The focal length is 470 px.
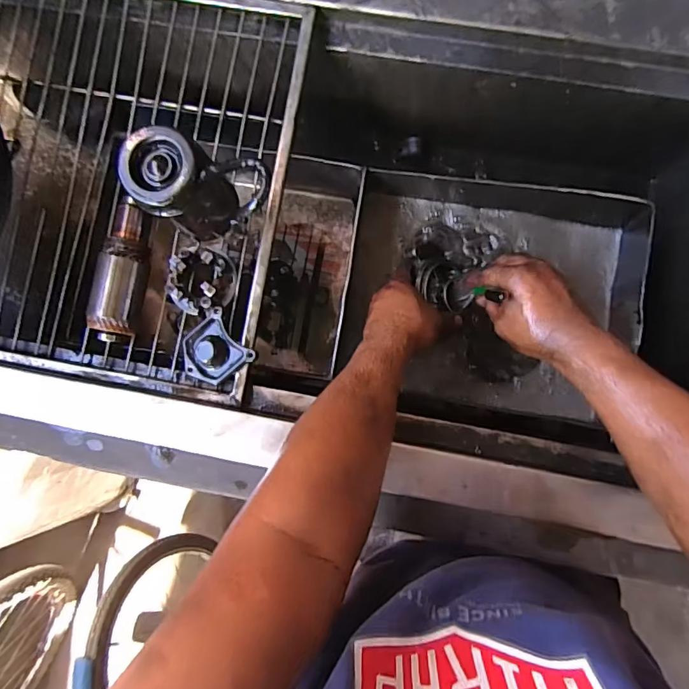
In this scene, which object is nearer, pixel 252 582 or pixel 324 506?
pixel 252 582

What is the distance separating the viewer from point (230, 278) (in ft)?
1.62

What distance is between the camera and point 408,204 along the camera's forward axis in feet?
2.09

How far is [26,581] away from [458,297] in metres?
1.10

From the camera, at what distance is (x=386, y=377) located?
0.44 metres

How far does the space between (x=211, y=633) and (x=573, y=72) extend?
60.0 centimetres

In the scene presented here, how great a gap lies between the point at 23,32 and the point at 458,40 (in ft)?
1.57

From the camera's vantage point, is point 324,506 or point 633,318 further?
point 633,318

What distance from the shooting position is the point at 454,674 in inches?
11.19

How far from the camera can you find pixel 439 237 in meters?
0.64

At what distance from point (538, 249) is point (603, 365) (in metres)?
0.27

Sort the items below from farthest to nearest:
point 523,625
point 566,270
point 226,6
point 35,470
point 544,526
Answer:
point 35,470 > point 566,270 > point 226,6 > point 544,526 > point 523,625

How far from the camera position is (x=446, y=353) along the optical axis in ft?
2.03

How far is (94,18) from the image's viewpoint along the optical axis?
512mm

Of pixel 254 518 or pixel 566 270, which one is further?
pixel 566 270

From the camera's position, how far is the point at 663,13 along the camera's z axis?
0.47 metres

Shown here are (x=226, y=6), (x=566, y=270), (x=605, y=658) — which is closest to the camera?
(x=605, y=658)

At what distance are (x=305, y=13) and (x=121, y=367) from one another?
0.42 m

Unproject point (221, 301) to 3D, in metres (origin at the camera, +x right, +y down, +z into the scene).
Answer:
(-0.129, -0.045, 0.491)

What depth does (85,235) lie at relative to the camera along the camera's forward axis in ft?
1.71

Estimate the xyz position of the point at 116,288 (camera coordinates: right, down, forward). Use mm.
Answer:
(-222, -55, 458)

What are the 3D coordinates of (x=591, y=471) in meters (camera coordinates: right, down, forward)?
(0.247, 0.127, 0.471)

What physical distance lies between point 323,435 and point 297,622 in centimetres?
13.1
